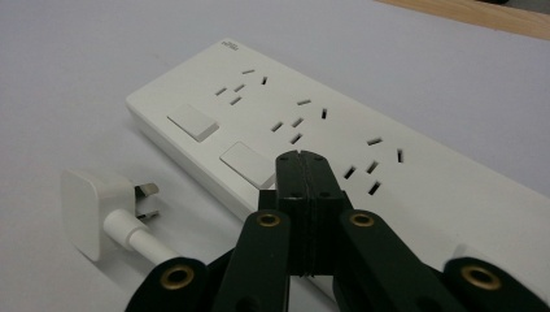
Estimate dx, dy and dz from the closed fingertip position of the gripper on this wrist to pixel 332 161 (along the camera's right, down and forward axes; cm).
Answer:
(1.8, -0.4, 1.9)

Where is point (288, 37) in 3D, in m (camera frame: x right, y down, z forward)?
(0.012, -0.101, 0.241)

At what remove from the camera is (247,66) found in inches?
7.00

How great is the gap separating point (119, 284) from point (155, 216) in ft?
0.111

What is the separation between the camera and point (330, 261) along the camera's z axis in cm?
7.4

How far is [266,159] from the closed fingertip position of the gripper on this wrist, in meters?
0.025

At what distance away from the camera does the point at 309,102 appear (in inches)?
6.16

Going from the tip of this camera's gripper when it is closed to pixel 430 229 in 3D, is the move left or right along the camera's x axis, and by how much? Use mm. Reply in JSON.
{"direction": "right", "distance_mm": 52}

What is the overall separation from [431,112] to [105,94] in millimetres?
228

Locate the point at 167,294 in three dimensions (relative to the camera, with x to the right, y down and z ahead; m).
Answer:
(-0.019, 0.024, 0.049)

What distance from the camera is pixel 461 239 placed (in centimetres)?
10.7

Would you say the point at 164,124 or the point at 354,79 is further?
the point at 354,79

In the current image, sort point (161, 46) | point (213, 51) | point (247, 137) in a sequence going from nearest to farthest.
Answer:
point (247, 137)
point (213, 51)
point (161, 46)

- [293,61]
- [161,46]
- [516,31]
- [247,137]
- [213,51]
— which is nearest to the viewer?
[247,137]

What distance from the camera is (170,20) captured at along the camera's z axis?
10.52 inches

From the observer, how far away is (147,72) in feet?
0.721

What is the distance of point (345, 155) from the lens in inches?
5.26

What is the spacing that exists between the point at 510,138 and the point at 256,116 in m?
0.151

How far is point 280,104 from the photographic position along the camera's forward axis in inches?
6.14

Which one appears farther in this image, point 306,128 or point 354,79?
point 354,79

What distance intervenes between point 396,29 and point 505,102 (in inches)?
4.11

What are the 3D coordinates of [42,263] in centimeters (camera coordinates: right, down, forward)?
(-11.1, 5.1, 13.3)

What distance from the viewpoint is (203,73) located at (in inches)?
6.94

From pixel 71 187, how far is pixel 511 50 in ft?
0.994

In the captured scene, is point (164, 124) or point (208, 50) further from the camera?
point (208, 50)

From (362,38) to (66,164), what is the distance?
0.234 m

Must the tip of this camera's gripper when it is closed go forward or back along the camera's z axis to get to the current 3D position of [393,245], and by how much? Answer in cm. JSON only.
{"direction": "back", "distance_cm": 5.2}
